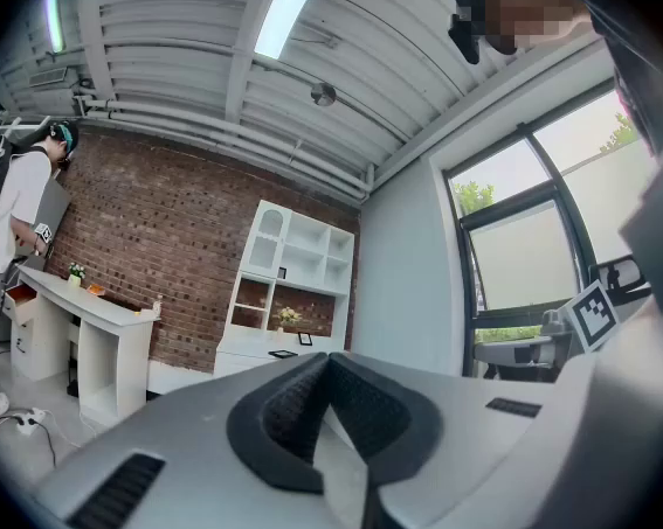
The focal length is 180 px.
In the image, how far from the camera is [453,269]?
118.0cm

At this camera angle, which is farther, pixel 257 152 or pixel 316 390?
pixel 257 152

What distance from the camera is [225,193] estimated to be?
60.95 inches

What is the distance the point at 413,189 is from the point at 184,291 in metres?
2.378

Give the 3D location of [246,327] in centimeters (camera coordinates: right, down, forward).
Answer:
(-71.0, 53.0, 133.7)

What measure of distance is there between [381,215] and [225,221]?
1.716m

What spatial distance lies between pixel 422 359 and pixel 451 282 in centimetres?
61.2

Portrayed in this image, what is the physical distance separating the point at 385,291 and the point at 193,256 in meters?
1.809

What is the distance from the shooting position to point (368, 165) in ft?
6.776

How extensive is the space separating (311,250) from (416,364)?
128.2 centimetres

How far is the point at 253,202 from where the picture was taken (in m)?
1.686

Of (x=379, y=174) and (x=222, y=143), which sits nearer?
(x=222, y=143)

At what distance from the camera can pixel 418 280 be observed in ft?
4.571

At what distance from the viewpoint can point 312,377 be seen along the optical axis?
0.087m

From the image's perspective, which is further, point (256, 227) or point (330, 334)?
point (330, 334)

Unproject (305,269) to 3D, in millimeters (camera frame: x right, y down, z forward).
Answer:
(-256, 47, 1734)

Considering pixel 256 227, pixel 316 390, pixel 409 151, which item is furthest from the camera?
pixel 409 151

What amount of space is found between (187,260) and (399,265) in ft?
6.314

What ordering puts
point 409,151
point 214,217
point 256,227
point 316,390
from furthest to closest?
point 409,151
point 214,217
point 256,227
point 316,390

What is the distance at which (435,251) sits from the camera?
4.316 feet

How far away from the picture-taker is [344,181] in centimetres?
205.6

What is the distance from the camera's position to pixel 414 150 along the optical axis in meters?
1.588

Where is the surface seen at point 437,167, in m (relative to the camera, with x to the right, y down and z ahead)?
(1.135, -1.031, 1.577)
